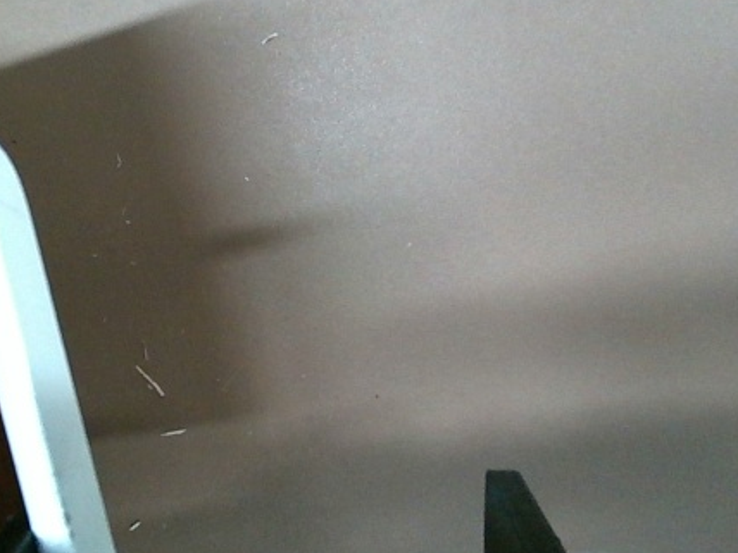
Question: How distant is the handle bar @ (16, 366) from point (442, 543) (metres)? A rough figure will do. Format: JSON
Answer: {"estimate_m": 0.21}

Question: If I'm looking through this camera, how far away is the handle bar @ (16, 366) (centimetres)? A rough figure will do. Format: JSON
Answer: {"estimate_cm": 12}

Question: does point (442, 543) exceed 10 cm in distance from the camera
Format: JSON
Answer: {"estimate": true}

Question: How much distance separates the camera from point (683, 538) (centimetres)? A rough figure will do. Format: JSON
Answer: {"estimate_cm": 26}

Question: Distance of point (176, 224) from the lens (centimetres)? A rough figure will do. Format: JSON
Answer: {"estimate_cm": 27}

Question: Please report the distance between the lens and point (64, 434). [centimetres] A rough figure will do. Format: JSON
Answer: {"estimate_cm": 12}

